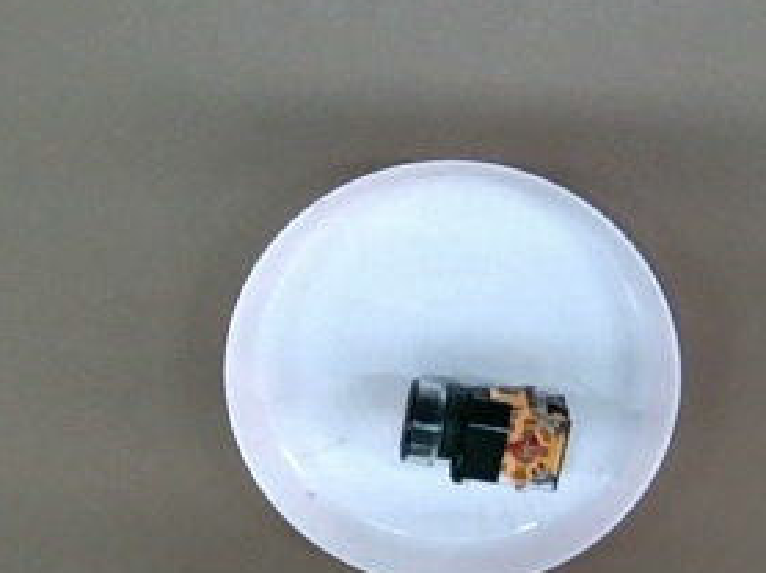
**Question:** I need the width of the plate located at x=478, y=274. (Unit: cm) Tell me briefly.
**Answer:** Somewhere near 18 cm.

